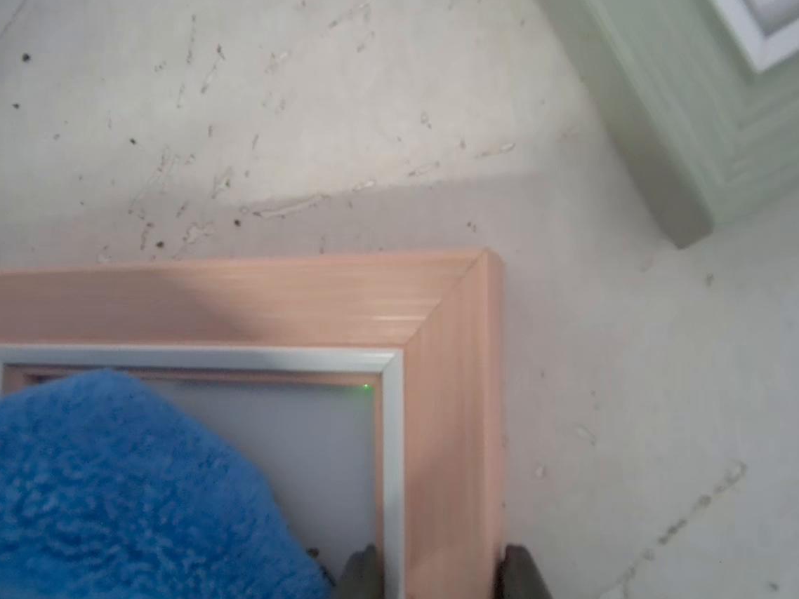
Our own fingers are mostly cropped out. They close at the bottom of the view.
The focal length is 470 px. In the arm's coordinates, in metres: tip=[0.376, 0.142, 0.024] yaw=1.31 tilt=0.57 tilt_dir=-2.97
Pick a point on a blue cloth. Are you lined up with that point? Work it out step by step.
Blue cloth: pixel (38, 557)
Spot straight below the gripper: (438, 581)
Offset right in the picture ≈ -0.061 m
Offset up in the picture ≈ 0.012 m
Picture right, in the arm's axes = (cos(yaw), sin(yaw)) = (cos(1.31), sin(1.31)) = (0.258, 0.966)
Picture up, in the arm's axes = (-sin(yaw), cos(yaw)) = (-0.966, 0.258)
Move = offset right × picture right + offset up × picture up = -0.061 × (0.258, 0.966) + 0.012 × (-0.966, 0.258) = (-0.027, -0.056) m
New position = tip + move = (0.376, 0.142) + (-0.027, -0.056) = (0.349, 0.086) m
Distance to move = √((-0.027)² + (-0.056)²) = 0.062 m
Lined up (within 0.02 m)? 0.062 ≥ 0.02, so no
